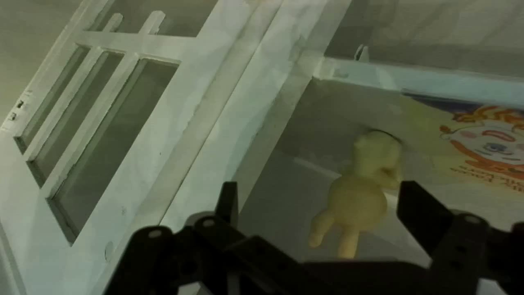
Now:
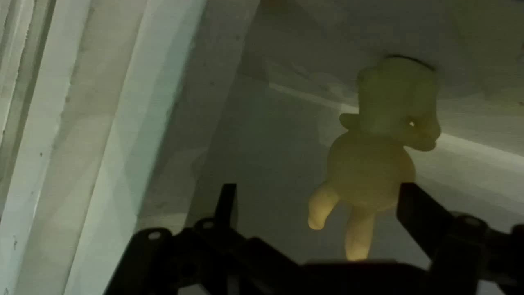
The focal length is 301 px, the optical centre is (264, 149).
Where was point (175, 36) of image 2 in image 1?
[261, 98]
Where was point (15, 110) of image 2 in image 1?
[100, 133]
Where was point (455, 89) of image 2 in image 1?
[413, 156]
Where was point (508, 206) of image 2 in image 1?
hidden
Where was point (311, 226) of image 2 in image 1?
[310, 244]
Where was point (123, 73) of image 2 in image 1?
[219, 114]
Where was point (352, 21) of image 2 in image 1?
[354, 105]
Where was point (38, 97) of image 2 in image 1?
[160, 121]
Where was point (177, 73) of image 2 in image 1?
[260, 117]
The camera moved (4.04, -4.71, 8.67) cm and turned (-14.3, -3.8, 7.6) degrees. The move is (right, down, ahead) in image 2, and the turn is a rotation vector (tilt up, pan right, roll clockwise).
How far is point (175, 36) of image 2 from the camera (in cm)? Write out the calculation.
Same point in image 1: (261, 98)
Lens distortion: small
With the camera's turn undone = (261, 98) rotated by (14.3, 3.8, -7.6) degrees = (269, 15)
Disparity in x = 269 - 175 = 94 px
Pixels from centre = 269 - 264 = 5 px
Depth = (focal length * move right - pixels from centre * move ahead) / disparity = (301 * 4.04 - 5 * 8.67) / 94 = (1216.04 - 43.35) / 94 = 1172.69 / 94 = 12.5 cm
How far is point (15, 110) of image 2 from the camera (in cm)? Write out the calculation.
Same point in image 1: (100, 133)
Lens distortion: small
With the camera's turn undone = (100, 133) rotated by (14.3, 3.8, -7.6) degrees = (114, 78)
Disparity in x = 114 - 15 = 99 px
Pixels from centre = 114 - 264 = -150 px
Depth = (focal length * move right - pixels from centre * move ahead) / disparity = (301 * 4.04 - (-150) * 8.67) / 99 = (1216.04 - (-1300.5)) / 99 = 2516.54 / 99 = 25.4 cm
